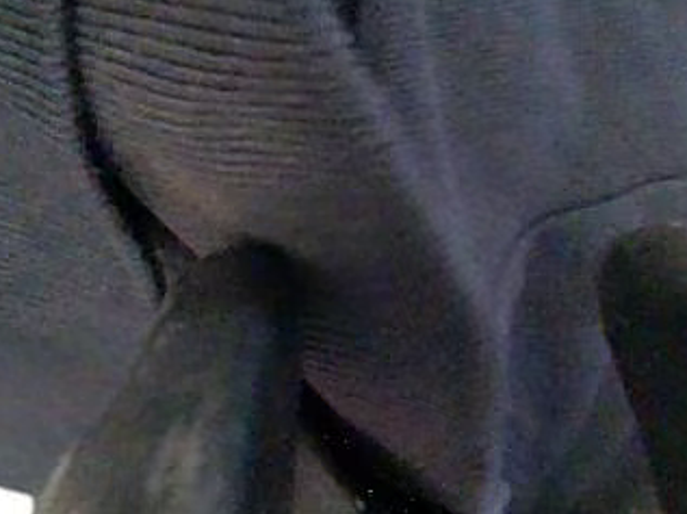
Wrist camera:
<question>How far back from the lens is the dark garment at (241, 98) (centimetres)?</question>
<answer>about 8.0 cm</answer>
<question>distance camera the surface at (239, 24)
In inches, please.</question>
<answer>about 3.0 in</answer>
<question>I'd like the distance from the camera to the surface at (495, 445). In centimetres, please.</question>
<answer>about 12.0 cm</answer>
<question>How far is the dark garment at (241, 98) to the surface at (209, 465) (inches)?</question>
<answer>about 1.3 in</answer>
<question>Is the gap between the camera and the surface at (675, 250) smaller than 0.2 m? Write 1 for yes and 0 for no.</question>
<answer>1</answer>
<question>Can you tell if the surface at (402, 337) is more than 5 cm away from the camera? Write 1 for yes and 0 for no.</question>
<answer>1</answer>
